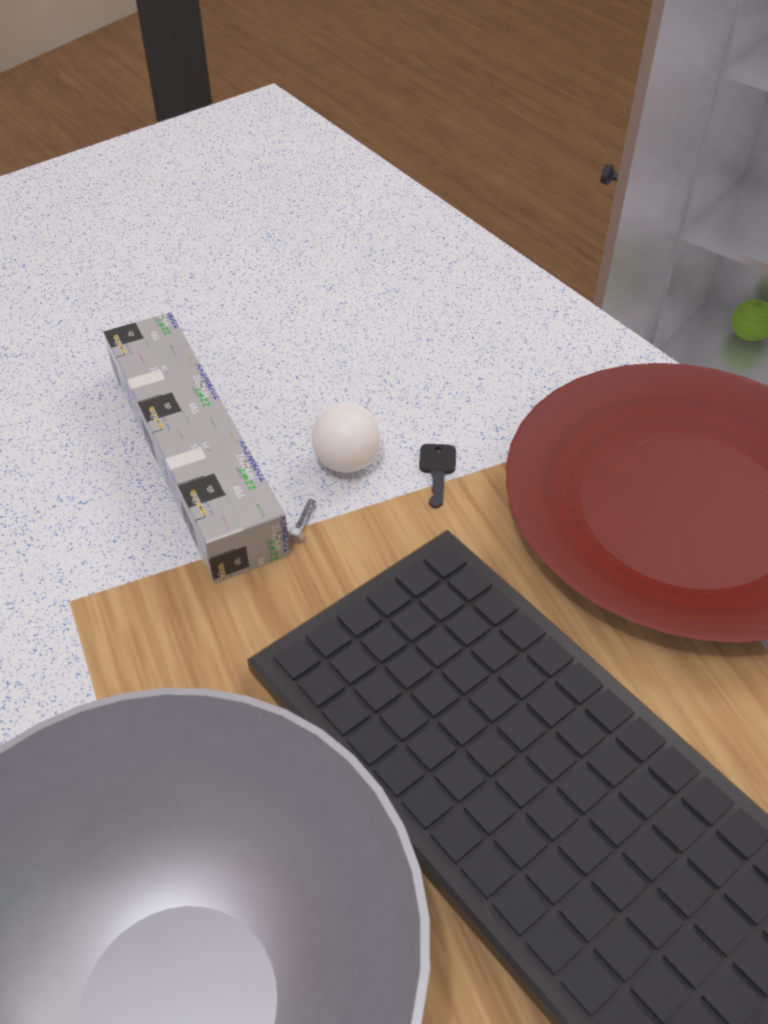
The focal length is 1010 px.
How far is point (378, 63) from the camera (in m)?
2.808
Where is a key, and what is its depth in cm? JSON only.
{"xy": [437, 466], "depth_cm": 58.6}
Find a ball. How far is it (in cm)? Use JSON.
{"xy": [346, 437], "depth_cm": 55.8}
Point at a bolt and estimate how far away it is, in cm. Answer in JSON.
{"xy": [298, 530], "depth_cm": 54.8}
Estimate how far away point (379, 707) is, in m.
0.466
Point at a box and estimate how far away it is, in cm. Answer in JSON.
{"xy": [197, 448], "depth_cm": 55.0}
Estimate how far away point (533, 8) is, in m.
3.048
